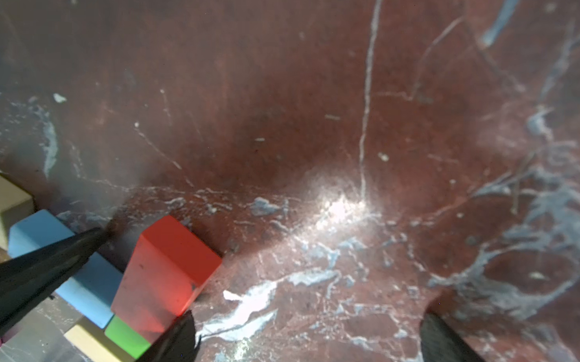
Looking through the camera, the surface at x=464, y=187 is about 6.8 cm away.
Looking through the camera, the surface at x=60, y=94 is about 10.4 cm away.
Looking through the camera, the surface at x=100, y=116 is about 10.2 cm away.
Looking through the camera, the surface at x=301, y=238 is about 9.6 cm away.
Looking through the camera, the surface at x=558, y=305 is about 7.4 cm away.
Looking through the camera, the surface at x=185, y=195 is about 10.6 cm away.
